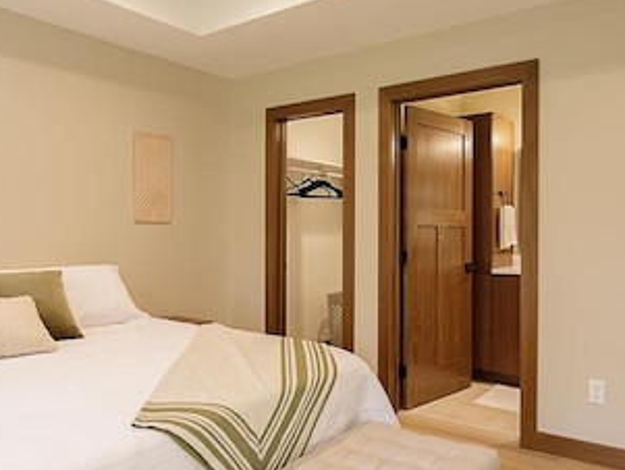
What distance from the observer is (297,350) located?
2.41m

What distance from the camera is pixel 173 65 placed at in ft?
13.3

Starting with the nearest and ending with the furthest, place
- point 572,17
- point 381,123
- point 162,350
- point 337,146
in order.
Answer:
point 162,350
point 572,17
point 381,123
point 337,146

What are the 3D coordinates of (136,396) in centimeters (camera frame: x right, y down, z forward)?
(-56, 51, 182)

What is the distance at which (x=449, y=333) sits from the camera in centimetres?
417

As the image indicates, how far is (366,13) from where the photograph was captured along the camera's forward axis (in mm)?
3149

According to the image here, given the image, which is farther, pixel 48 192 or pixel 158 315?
pixel 158 315

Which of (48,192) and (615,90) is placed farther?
(48,192)

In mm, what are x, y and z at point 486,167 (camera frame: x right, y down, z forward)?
(1427, -560, 4573)

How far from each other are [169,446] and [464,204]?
3297 mm

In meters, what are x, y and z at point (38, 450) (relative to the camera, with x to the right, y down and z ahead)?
(-0.68, 0.53, 1.42)

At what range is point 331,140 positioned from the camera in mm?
5333

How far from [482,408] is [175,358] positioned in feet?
7.89

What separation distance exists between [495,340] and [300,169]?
83.7 inches

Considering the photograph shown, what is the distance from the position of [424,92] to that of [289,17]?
94cm

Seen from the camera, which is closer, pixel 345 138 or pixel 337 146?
pixel 345 138

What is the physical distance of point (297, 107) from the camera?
4.08 meters

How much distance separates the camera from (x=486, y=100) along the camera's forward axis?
5230 mm

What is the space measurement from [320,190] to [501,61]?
2.21 m

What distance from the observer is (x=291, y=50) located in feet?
12.6

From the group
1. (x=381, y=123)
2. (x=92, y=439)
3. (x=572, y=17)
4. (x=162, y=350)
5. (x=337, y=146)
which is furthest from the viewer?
(x=337, y=146)

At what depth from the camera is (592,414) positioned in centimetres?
290

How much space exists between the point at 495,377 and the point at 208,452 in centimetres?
337
